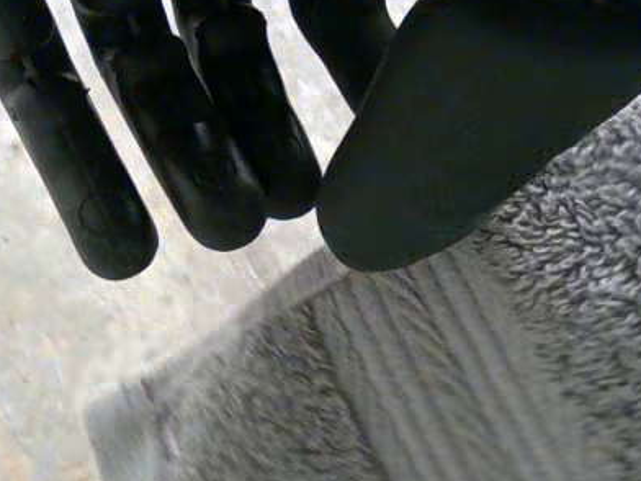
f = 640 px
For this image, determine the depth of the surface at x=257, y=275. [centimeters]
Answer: Somewhere near 74.9 centimeters.
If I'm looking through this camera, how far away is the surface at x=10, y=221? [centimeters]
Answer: Estimated at 69.1 centimeters.
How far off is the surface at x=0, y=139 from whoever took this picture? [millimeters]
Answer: Close to 717 millimeters.
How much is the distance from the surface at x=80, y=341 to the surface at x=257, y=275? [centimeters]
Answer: Around 20.8 centimeters, point to point.
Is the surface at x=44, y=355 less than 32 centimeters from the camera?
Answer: No
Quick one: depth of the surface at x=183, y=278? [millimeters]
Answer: Approximately 724 millimeters.
